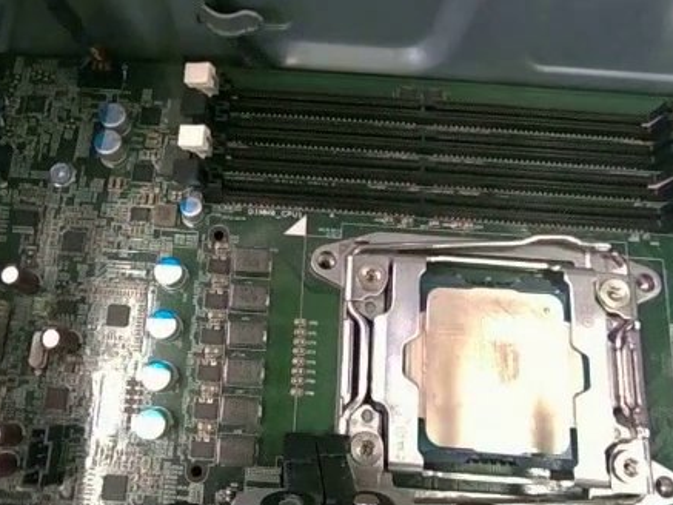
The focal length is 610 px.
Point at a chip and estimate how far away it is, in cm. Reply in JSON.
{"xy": [236, 447], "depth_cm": 16.0}
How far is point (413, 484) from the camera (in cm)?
16.2
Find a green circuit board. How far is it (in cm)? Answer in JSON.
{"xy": [96, 234], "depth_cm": 18.1}
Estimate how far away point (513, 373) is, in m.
0.163
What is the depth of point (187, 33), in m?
0.184
